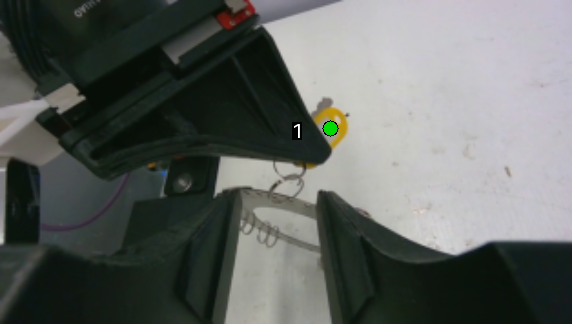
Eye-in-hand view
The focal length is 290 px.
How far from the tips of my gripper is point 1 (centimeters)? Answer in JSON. {"answer_cm": 6.0}
